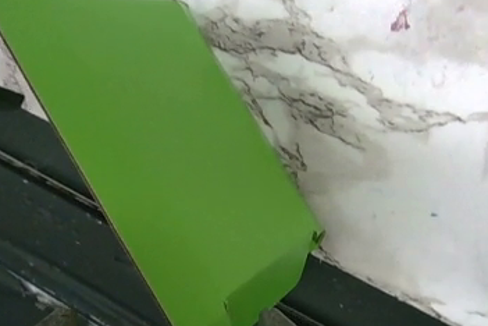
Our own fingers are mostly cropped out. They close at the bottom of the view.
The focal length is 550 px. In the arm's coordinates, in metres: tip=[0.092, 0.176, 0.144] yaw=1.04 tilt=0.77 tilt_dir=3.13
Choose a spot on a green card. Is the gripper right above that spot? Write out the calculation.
Green card: at (205, 208)
Spot straight below the gripper: (188, 304)
Error right in the picture ≈ -0.009 m (measured parallel to the ground, though from here the point appears right of the landing spot)
Error up in the picture ≈ 0.024 m
Picture right, in the arm's axes = (cos(yaw), sin(yaw)) = (cos(1.04), sin(1.04)) = (0.506, 0.862)
Picture up, in the arm's axes = (-sin(yaw), cos(yaw)) = (-0.862, 0.506)
Move = error right × picture right + error up × picture up = -0.009 × (0.506, 0.862) + 0.024 × (-0.862, 0.506) = (-0.025, 0.004) m
Goal = tip + move = (0.092, 0.176) + (-0.025, 0.004) = (0.067, 0.180) m
Length of the move = √((-0.025)² + 0.004²) = 0.025 m
Lined up (within 0.02 m)? 0.025 ≥ 0.02, so no
